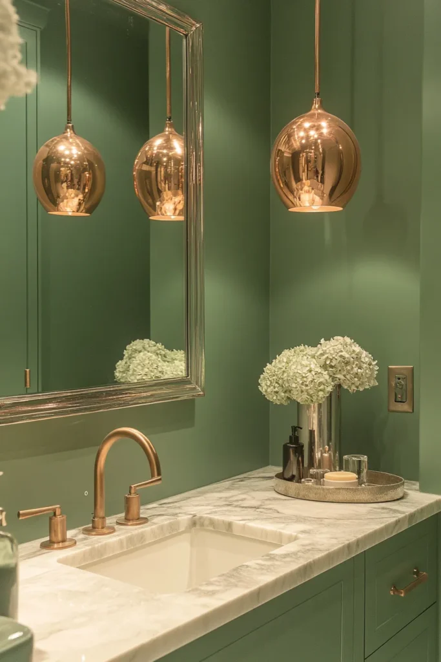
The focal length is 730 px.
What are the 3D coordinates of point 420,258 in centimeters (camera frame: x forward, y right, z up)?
(210, 57, 21)

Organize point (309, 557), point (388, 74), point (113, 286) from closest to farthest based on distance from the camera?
point (309, 557) < point (113, 286) < point (388, 74)

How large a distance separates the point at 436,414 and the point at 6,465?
1.14m

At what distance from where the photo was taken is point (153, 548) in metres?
1.71

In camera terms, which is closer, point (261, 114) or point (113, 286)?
point (113, 286)

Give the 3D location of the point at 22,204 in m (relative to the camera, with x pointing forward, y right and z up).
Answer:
(1.57, -0.42, 0.27)

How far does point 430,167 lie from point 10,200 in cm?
113

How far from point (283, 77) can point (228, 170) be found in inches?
16.3

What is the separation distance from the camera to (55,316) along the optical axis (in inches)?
64.2

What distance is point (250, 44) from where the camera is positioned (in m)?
2.32

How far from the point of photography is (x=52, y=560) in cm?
147

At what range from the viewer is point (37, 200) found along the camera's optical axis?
159 centimetres

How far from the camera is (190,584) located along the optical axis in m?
1.80

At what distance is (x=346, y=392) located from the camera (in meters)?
2.27

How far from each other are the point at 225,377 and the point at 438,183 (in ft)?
2.71

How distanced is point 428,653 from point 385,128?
1.48 meters

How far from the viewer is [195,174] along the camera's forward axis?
206 cm

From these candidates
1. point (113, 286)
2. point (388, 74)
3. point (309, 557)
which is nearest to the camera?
point (309, 557)

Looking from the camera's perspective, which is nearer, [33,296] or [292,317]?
[33,296]

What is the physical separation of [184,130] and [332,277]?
657mm

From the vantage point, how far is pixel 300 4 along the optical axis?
235cm

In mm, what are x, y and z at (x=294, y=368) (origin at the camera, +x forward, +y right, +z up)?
(1994, 201, -101)

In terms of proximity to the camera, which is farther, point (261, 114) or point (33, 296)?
point (261, 114)
